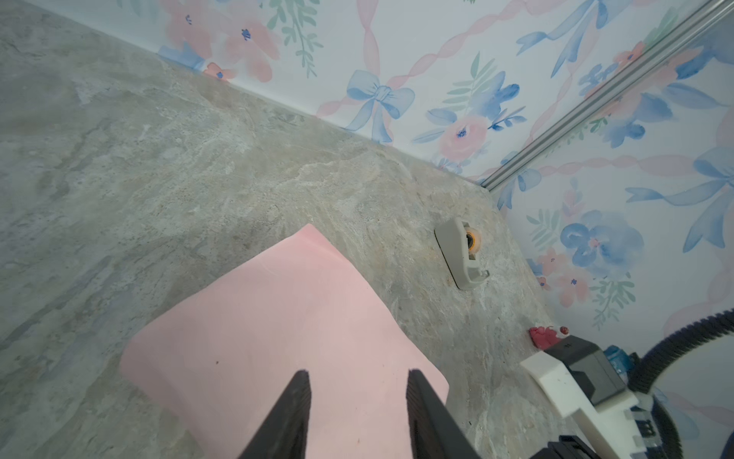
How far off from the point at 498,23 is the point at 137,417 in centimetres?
65.8

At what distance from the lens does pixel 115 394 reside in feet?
0.563

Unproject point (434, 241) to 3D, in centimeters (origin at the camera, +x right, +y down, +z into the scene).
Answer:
(13.8, 1.1, 48.5)

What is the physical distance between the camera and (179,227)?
24.6 cm

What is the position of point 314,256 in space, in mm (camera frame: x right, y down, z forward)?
(-39, 17, 215)

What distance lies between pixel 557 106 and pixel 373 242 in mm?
623

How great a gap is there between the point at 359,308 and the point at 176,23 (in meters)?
0.410

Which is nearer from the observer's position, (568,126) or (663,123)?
(663,123)

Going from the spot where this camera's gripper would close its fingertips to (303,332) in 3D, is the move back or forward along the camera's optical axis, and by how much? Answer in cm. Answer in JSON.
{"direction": "forward", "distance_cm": 8.6}

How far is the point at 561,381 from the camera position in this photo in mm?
169

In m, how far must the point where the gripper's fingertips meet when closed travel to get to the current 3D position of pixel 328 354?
0.097

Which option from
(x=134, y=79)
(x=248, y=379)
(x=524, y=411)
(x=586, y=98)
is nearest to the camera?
(x=248, y=379)

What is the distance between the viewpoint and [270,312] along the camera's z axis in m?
0.172

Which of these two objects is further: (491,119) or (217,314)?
(491,119)

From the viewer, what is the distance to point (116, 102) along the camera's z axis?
0.270m

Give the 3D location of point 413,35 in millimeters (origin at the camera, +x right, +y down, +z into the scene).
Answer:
(86, -308, 425)

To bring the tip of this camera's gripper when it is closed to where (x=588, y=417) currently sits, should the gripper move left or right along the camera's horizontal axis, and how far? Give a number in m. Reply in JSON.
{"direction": "right", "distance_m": 0.146}

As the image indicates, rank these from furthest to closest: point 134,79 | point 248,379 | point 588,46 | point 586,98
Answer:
point 586,98 > point 588,46 > point 134,79 > point 248,379

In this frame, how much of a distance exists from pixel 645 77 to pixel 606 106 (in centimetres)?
7.4

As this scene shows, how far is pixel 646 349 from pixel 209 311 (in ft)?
2.696

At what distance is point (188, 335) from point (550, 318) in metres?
0.720

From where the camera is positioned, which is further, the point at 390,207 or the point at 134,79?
the point at 390,207

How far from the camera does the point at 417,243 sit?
0.453 m

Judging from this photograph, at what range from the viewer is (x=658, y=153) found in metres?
0.559

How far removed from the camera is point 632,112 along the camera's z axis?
0.597m

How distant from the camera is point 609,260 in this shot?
606 millimetres

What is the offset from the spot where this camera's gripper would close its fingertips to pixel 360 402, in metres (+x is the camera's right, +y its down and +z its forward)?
(0.000, 0.060, 0.088)
